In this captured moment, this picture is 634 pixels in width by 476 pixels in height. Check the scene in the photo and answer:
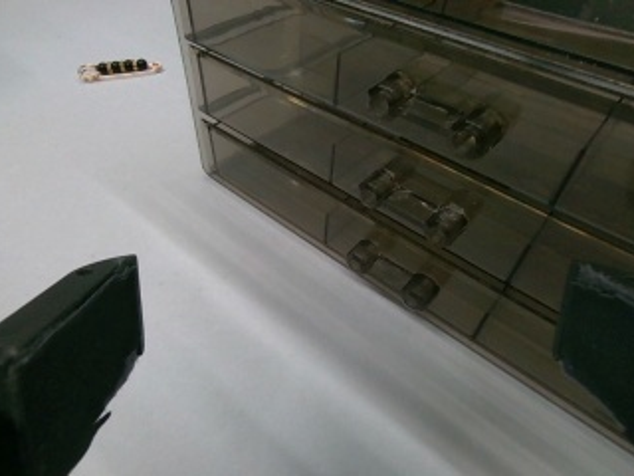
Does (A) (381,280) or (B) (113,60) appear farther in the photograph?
(B) (113,60)

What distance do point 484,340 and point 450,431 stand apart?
34 millimetres

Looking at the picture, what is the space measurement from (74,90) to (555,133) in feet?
0.957

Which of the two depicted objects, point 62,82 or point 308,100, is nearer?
point 308,100

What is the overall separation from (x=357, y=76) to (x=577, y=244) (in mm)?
79

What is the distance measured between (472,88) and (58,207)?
195mm

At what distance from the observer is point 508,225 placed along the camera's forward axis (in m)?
0.126

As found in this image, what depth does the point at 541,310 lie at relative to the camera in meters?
0.133

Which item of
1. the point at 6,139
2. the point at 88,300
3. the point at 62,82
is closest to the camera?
the point at 88,300

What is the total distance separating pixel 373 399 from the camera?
14.9cm

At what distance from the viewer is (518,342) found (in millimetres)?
145

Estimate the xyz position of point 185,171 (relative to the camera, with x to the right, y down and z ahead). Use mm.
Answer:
(-70, -35, 227)

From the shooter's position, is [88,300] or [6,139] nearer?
[88,300]

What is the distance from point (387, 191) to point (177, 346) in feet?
0.315

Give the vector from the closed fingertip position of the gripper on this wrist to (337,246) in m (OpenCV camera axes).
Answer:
(0.004, -0.003, 0.071)

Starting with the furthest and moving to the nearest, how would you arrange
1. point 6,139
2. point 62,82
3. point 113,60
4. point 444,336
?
point 113,60 → point 62,82 → point 6,139 → point 444,336

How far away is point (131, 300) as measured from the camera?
73 mm

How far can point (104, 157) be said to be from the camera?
235 mm

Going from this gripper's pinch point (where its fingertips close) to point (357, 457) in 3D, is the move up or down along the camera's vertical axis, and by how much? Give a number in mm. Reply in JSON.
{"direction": "down", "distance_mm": 63}

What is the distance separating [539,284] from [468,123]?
2.14 inches

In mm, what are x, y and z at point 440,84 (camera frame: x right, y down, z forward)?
(33, -42, 117)

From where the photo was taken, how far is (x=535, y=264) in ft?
0.416

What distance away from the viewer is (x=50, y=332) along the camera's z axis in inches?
2.16

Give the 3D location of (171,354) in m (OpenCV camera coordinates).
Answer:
(-0.054, 0.043, 0.158)

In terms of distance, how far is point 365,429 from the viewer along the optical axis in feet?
0.466

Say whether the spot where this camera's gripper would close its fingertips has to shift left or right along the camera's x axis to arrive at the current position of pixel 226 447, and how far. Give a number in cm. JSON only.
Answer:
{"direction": "left", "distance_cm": 3.4}

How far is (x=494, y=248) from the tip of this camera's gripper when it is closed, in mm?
53
